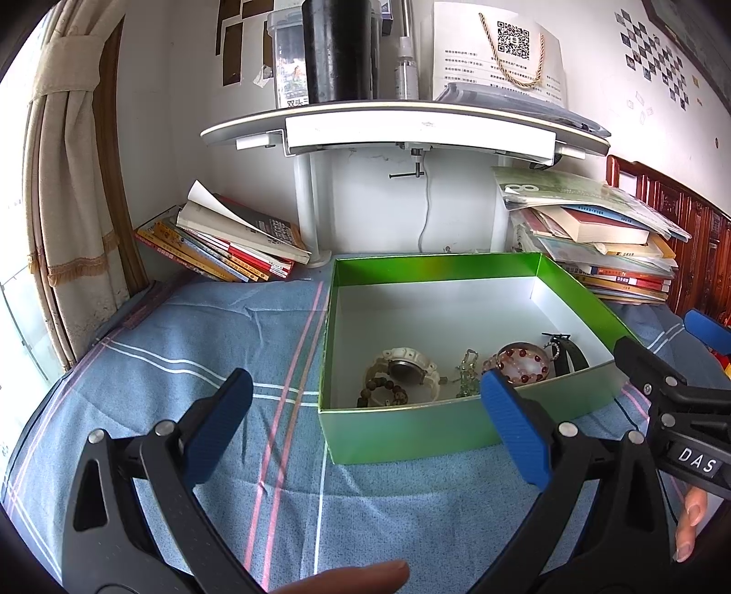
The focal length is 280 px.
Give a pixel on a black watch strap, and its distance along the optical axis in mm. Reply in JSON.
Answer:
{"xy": [569, 354], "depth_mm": 208}

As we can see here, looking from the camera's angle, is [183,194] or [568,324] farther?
[183,194]

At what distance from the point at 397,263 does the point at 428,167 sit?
26.6cm

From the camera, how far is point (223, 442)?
0.242 ft

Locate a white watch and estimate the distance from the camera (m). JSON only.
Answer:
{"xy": [406, 368], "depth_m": 0.225}

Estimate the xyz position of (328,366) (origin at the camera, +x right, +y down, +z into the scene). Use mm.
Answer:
(-26, 54, 192)

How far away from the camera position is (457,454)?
0.586ft

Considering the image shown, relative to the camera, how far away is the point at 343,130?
20.4 cm

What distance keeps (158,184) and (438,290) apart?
1.808 ft

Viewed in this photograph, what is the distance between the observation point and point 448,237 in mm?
548

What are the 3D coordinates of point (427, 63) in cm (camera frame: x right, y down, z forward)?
(9.4, -34.0, 31.2)

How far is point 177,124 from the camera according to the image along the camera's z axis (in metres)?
0.42

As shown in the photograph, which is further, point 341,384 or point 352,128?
point 341,384

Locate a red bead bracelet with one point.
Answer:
(523, 363)

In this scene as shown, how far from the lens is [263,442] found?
193 millimetres

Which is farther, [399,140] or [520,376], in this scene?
[520,376]

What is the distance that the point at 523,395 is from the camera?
5.73 inches

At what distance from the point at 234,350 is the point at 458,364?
0.24m

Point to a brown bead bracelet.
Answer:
(378, 389)

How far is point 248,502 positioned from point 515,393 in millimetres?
187

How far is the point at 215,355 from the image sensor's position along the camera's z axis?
0.28 m

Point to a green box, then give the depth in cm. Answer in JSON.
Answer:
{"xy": [402, 436], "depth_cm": 15.6}

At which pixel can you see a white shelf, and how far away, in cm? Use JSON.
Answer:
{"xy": [411, 128], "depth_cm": 20.0}
